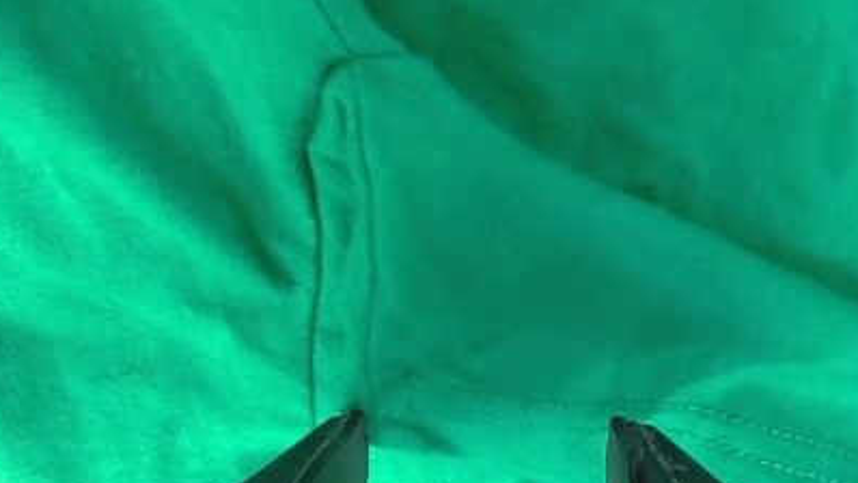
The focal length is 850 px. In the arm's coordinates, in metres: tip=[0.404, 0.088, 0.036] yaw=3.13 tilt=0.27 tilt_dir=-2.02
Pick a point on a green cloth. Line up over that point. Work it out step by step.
Green cloth: pixel (768, 141)
Where the gripper would land: (486, 420)
Gap right in the picture ≈ 0.046 m
Gap up in the picture ≈ 0.049 m
Picture right, in the arm's axes = (cos(yaw), sin(yaw)) = (cos(3.13), sin(3.13)) = (-1.000, 0.012)
Picture up, in the arm's axes = (-sin(yaw), cos(yaw)) = (-0.012, -1.000)
Move = gap right × picture right + gap up × picture up = 0.046 × (-1.000, 0.012) + 0.049 × (-0.012, -1.000) = (-0.047, -0.048) m
Goal = tip + move = (0.404, 0.088) + (-0.047, -0.048) = (0.357, 0.040) m
Length of the move = √((-0.047)² + (-0.048)²) = 0.067 m
Lined up before moving (within 0.02 m)? 0.067 ≥ 0.02, so no
